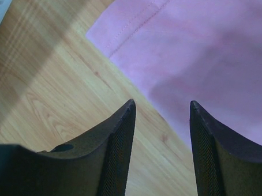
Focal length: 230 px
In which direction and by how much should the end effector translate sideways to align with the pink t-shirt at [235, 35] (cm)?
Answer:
About 4.5 centimetres to the right.
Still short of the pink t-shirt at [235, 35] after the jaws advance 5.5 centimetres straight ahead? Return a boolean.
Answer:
False
